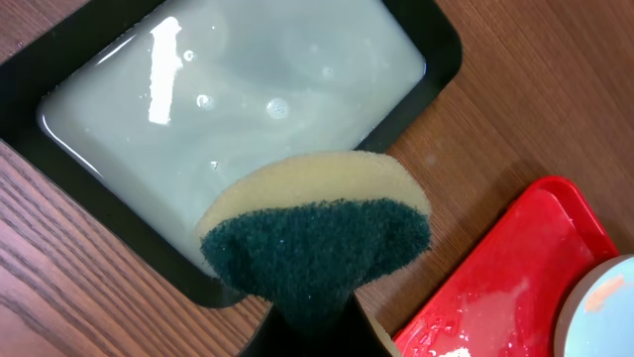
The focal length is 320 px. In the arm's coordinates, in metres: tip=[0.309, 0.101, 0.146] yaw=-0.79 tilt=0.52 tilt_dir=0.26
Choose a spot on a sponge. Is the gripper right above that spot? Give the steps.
Sponge: pixel (317, 238)
Where the gripper would land: (314, 293)
Gap right in the image ≈ -0.006 m
Gap up in the image ≈ 0.022 m
Image right, in the arm's axes = (cos(yaw), sin(yaw)) = (cos(-0.79), sin(-0.79)) = (0.704, -0.710)
Image up, in the arm's axes = (-sin(yaw), cos(yaw)) = (0.710, 0.704)
Move = gap right * image right + gap up * image up = -0.006 * (0.704, -0.710) + 0.022 * (0.710, 0.704) = (0.011, 0.020) m
New position = tip + move = (0.309, 0.101) + (0.011, 0.020) = (0.320, 0.121) m
Distance to move = sqrt(0.011^2 + 0.020^2) = 0.023 m
Lined up (within 0.02 m)? 0.023 >= 0.02, so no
